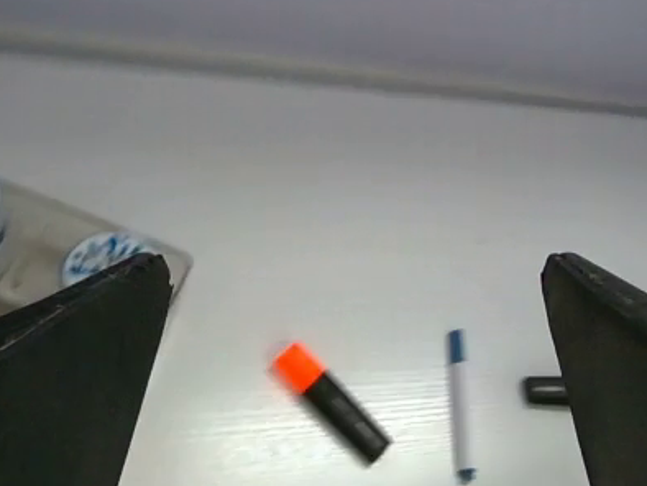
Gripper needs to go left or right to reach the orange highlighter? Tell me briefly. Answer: Left, as far as I can tell.
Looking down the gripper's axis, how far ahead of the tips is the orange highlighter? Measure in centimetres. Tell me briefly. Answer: Roughly 12.2 cm ahead of the tips.
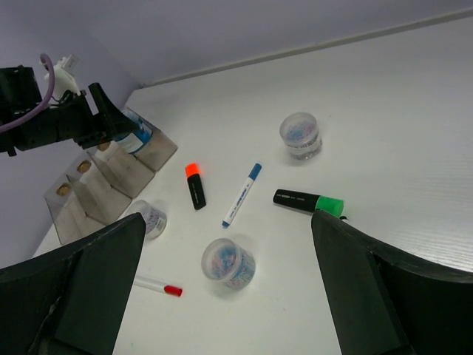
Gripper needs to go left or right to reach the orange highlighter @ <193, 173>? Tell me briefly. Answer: Left, as far as I can tell.
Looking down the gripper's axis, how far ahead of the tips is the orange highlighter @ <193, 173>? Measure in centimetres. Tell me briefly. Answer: Roughly 29.3 cm ahead of the tips.
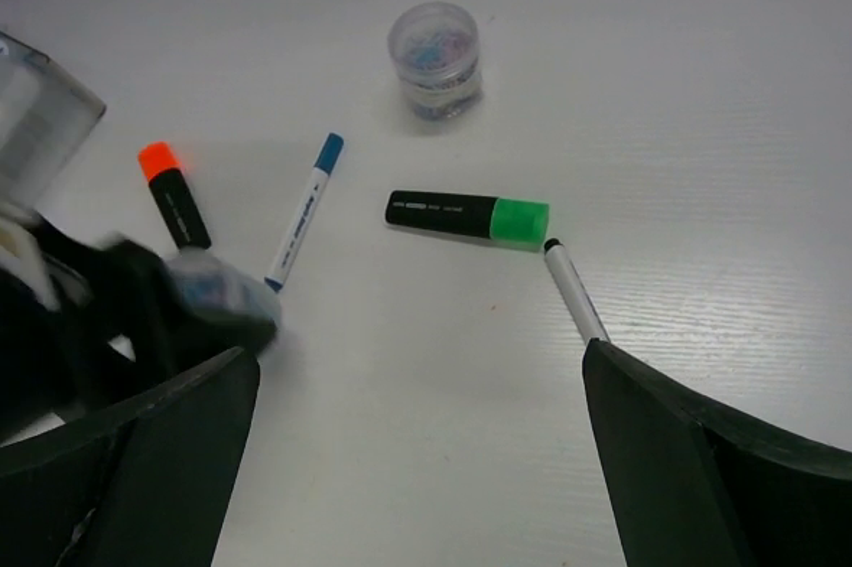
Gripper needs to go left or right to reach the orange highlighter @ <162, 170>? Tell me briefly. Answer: Left, as far as I can tell.
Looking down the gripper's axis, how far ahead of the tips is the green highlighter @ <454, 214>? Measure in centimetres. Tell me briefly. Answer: Roughly 18.1 cm ahead of the tips.
